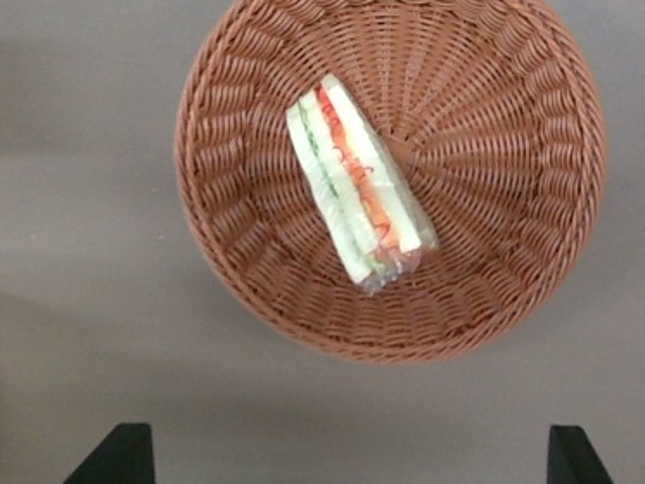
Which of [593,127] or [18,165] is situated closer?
[593,127]

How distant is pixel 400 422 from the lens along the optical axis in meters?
0.571

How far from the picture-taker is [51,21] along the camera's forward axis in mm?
513

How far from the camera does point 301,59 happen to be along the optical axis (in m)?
0.483

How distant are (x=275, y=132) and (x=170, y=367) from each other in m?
0.223

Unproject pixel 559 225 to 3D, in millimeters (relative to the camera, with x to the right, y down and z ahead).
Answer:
(167, -11, 457)

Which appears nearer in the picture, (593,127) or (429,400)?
(593,127)

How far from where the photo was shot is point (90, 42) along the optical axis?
1.684ft

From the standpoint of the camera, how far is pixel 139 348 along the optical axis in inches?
22.95

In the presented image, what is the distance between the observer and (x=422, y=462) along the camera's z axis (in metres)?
0.579

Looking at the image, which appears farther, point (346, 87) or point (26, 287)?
point (26, 287)

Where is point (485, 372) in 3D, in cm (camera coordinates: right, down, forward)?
(13.5, 10.8, 54.7)

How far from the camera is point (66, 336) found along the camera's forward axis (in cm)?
58.8

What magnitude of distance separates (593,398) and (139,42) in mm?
456

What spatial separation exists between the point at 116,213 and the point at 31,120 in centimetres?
9.3

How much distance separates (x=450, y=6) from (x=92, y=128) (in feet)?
0.934

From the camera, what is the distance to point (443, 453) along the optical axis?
57.4cm

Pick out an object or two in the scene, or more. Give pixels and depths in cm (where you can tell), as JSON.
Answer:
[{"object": "sandwich", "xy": [360, 180], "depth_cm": 41.9}, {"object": "basket", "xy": [391, 149]}]
